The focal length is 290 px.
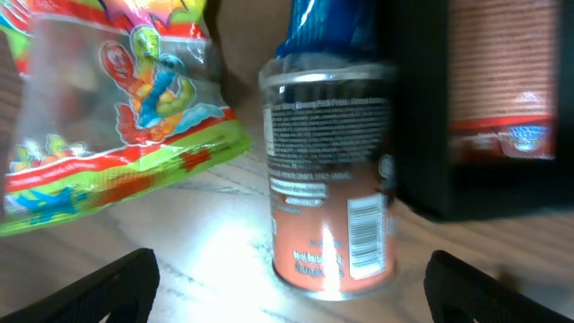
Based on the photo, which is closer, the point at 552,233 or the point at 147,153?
the point at 147,153

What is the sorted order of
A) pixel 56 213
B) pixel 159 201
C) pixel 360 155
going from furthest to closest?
pixel 159 201 > pixel 56 213 > pixel 360 155

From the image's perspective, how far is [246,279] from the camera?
0.656 feet

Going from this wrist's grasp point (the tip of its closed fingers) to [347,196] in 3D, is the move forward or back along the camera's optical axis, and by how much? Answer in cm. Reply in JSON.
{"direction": "forward", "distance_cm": 3.0}

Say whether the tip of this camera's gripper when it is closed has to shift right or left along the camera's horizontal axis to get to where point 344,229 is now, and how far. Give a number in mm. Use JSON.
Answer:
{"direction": "right", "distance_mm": 25}

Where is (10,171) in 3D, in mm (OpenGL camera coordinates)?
(-138, -5, -143)

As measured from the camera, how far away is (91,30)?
0.141 m

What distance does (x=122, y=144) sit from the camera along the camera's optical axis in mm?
136

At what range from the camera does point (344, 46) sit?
15.3 centimetres

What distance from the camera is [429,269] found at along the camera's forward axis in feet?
0.306

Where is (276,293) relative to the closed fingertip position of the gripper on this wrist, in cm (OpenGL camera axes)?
(-0.8, -5.8, -10.8)

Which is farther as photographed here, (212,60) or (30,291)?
(30,291)

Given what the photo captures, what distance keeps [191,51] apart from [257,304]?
170mm

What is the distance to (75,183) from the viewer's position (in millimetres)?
143

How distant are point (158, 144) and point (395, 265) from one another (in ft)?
0.416

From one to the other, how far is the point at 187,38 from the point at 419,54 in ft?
0.388

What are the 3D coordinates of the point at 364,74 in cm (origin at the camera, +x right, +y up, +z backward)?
(3.1, 3.6, -12.1)

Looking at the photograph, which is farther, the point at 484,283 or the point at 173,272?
the point at 173,272

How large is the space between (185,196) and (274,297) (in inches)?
3.69

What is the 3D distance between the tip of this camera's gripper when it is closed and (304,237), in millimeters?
38

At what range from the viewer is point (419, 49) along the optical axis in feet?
0.411

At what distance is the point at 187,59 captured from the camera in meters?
0.159

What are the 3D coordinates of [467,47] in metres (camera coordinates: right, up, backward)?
(0.084, 0.054, -0.135)

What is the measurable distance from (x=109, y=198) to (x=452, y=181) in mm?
157

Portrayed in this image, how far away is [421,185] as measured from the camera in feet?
0.415

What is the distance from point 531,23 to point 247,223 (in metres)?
0.183

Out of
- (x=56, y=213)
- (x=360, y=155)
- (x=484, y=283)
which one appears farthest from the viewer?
(x=56, y=213)
